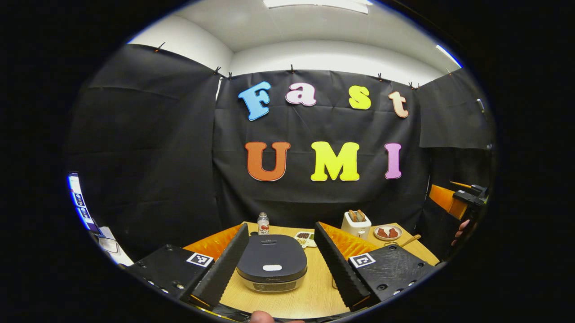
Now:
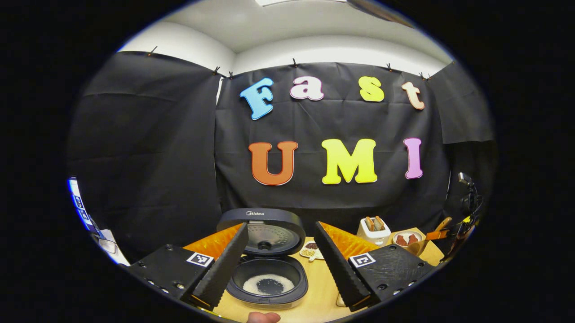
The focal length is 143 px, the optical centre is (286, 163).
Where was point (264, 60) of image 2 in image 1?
[262, 62]
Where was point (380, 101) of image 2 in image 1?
[366, 109]
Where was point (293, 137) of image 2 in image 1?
[286, 138]
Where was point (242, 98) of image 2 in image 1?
[241, 99]
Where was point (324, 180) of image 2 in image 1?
[312, 177]
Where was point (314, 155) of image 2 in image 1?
[304, 155]
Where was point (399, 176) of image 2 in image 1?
[379, 176]
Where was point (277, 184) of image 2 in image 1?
[270, 180]
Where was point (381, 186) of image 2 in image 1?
[363, 184]
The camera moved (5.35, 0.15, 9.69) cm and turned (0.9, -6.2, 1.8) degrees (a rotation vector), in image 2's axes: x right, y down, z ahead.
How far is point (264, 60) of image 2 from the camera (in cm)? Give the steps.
Same point in image 1: (262, 62)
Lens distortion: too large to triangulate
Estimated depth ≈ 89.0 cm
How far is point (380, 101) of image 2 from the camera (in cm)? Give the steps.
Same point in image 1: (366, 109)
Lens distortion: too large to triangulate
Estimated depth ≈ 69.2 cm
